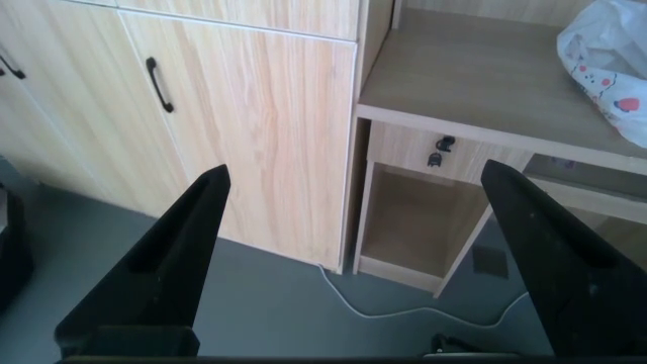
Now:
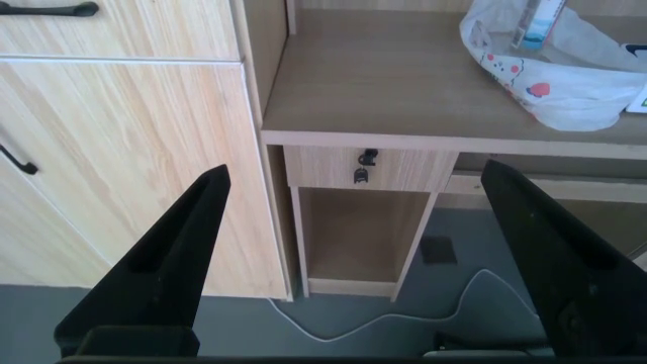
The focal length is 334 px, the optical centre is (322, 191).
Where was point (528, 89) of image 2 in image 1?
[615, 103]
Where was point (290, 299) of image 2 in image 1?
[339, 272]
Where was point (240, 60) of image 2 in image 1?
[355, 40]
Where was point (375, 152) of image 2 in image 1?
[452, 139]
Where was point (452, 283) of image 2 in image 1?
[499, 294]
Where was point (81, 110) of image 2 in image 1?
[220, 66]
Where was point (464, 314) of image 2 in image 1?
[506, 327]
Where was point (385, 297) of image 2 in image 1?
[428, 292]
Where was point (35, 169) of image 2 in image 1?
[172, 109]
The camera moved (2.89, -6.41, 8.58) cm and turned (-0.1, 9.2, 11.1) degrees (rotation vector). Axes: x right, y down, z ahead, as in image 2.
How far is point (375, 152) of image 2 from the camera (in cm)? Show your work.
Match in image 1: (452, 139)
Lens distortion: small
With the camera's turn undone = (452, 139) rotated by (0.1, -9.2, -11.1) degrees = (382, 123)
Parallax in y = 123 - 152 = -29 px
Pixels from centre = 123 - 191 = -68 px
Depth = (focal length * move down - pixels from centre * move ahead) / parallax = (334 * (-6.41) - (-68) * 8.58) / (-29) = (-2140.94 - (-583.44)) / (-29) = -1557.5 / (-29) = 53.7 cm
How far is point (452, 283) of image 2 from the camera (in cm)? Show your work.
Match in image 1: (499, 294)
Lens distortion: small
With the camera's turn undone = (499, 294) rotated by (0.1, -9.2, -11.1) degrees = (450, 258)
Parallax in y = 258 - 283 = -25 px
Pixels from centre = 258 - 191 = 67 px
Depth = (focal length * move down - pixels from centre * move ahead) / parallax = (334 * (-6.41) - 67 * 8.58) / (-25) = (-2140.94 - 574.86) / (-25) = -2715.8 / (-25) = 108.6 cm
